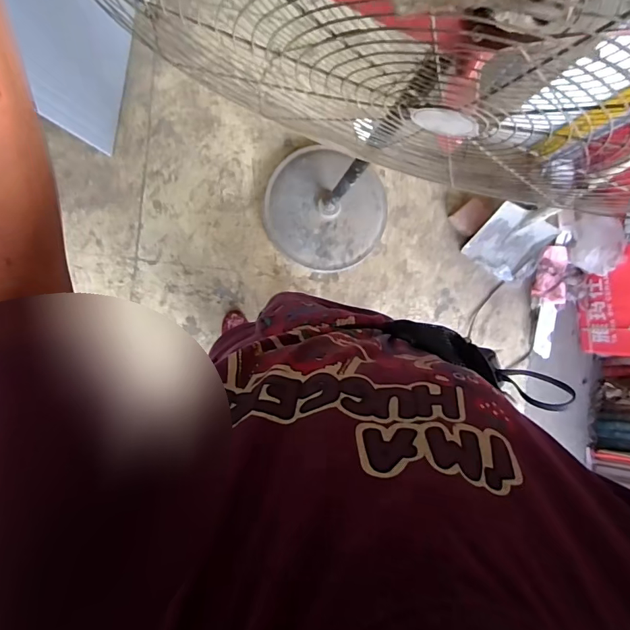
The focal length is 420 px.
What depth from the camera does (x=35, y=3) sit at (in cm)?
94.3

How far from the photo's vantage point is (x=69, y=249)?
1304 millimetres

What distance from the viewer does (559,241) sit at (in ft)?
4.877

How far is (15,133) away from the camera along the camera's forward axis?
0.187 metres

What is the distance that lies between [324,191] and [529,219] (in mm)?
667

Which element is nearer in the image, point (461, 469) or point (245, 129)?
point (461, 469)

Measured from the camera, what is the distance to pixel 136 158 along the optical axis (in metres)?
1.323

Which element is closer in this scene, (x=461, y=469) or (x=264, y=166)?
(x=461, y=469)

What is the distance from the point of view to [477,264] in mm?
1501

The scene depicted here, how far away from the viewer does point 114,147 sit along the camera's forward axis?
131.1 centimetres

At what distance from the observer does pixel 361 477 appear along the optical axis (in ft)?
0.739

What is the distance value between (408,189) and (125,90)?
95.8 centimetres

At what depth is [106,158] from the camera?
4.252 ft

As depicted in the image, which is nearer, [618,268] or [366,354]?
[366,354]

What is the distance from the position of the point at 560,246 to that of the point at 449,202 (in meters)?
0.412

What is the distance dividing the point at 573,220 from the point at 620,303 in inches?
13.32

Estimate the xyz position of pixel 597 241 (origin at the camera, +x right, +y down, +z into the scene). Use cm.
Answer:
(97.2, -25.1, 145.0)

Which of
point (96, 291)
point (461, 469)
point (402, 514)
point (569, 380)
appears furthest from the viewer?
point (569, 380)

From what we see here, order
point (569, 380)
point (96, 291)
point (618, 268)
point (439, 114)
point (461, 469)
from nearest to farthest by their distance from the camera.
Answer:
point (461, 469) → point (439, 114) → point (96, 291) → point (618, 268) → point (569, 380)

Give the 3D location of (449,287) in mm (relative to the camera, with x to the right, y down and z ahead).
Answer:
(478, -99, 1500)

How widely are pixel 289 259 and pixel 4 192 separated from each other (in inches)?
47.91

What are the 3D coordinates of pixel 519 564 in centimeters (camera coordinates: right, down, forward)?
(9.5, 11.6, 19.5)

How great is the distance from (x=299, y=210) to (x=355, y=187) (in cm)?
21.3
